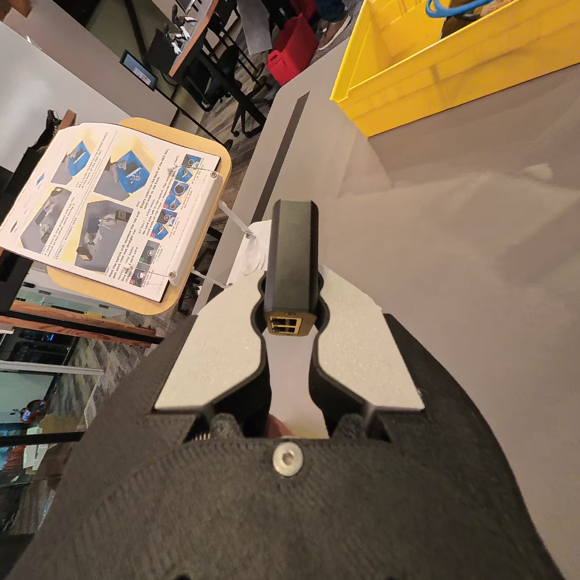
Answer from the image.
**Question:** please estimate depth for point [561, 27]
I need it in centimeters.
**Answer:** 24.3

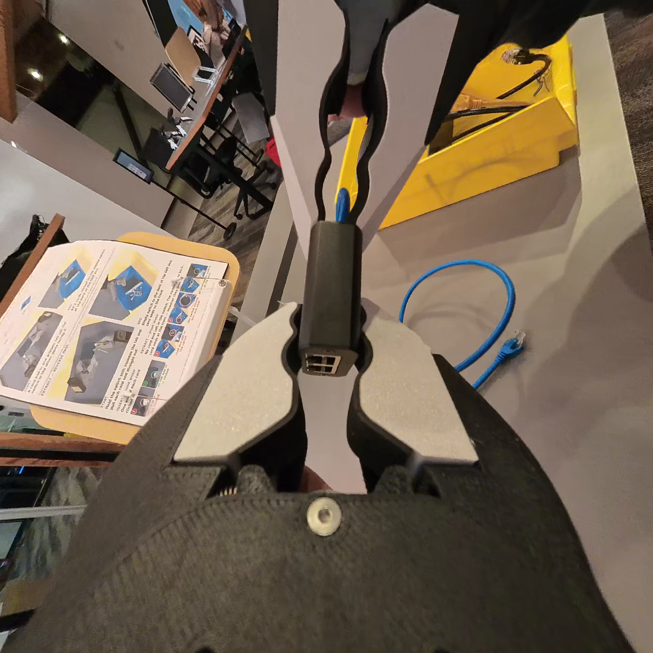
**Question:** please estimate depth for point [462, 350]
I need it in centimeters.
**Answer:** 33.2

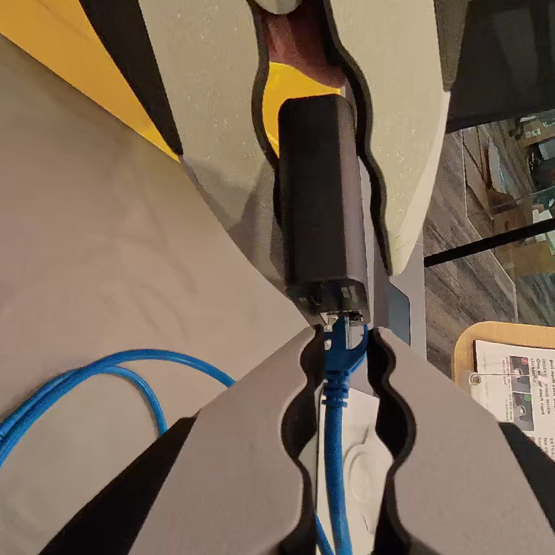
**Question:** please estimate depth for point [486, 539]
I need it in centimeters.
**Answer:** 5.9

